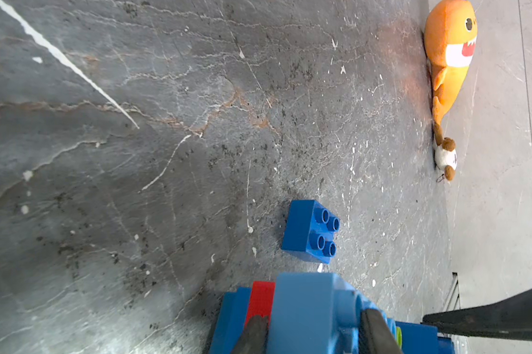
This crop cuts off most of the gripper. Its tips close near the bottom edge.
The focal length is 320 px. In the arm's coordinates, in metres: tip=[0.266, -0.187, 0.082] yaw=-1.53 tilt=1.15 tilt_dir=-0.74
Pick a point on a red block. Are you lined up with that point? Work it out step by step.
Red block: at (264, 288)
Spot straight below the gripper: (312, 334)
Offset right in the picture ≈ 0.014 m (measured in the arm's xy plane; from this camera angle, the point appears left of the landing spot)
Offset up in the picture ≈ 0.008 m
Picture right, in the arm's axes = (cos(yaw), sin(yaw)) = (cos(-1.53), sin(-1.53)) = (0.041, -0.999)
Picture up, in the arm's axes = (-sin(yaw), cos(yaw)) = (0.999, 0.041)
Move = offset right × picture right + offset up × picture up = 0.014 × (0.041, -0.999) + 0.008 × (0.999, 0.041) = (0.009, -0.014) m
New position = tip + move = (0.266, -0.187) + (0.009, -0.014) = (0.275, -0.201) m
Length of the move = √(0.009² + (-0.014)²) = 0.017 m
Lined up (within 0.02 m)? 0.017 < 0.02, so yes
